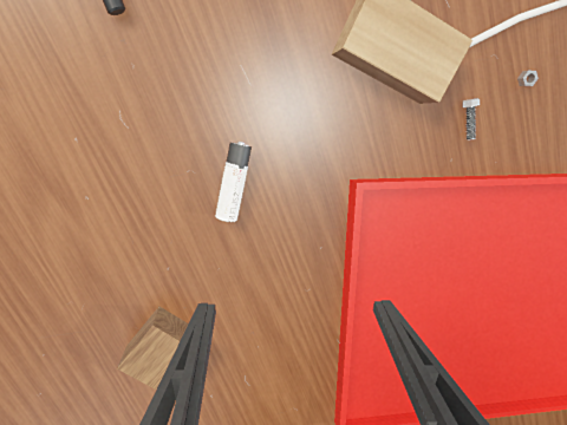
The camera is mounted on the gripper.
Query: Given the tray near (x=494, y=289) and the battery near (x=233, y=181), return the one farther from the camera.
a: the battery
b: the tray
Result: b
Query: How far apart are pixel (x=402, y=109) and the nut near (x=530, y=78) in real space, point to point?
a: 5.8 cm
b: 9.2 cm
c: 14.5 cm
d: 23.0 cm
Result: b
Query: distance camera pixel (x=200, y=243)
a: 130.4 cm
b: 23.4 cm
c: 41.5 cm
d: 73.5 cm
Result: b
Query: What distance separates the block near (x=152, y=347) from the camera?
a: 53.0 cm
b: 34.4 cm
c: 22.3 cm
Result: c
